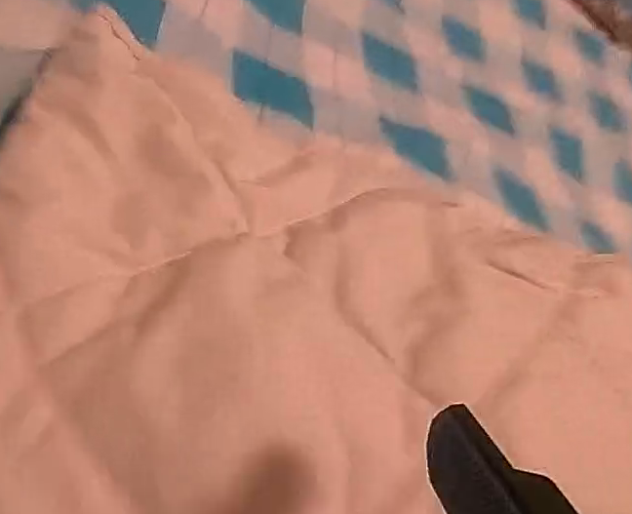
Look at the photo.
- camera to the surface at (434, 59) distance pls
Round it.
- approx. 53 centimeters
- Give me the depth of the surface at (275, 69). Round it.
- approx. 38 centimeters
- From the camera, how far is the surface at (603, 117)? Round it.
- approx. 65 centimeters
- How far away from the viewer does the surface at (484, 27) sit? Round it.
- approx. 61 centimeters
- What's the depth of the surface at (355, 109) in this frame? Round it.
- approx. 41 centimeters
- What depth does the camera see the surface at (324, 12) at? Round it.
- approx. 46 centimeters
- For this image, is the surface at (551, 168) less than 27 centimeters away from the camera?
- no
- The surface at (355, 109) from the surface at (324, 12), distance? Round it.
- approx. 11 centimeters
